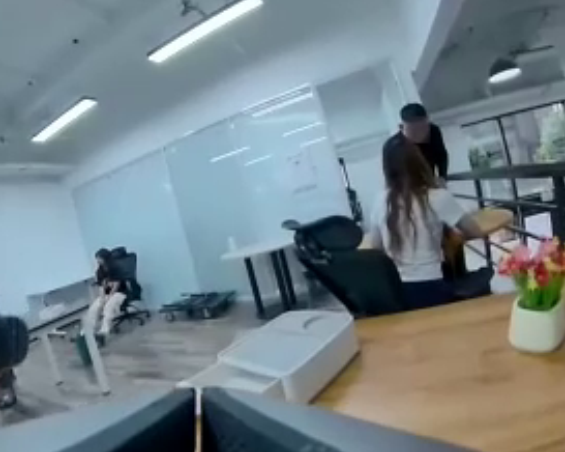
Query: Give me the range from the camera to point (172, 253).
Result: 412 centimeters
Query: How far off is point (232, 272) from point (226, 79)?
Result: 243 centimeters
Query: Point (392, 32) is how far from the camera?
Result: 312 centimeters
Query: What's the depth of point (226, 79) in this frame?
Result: 363 centimeters
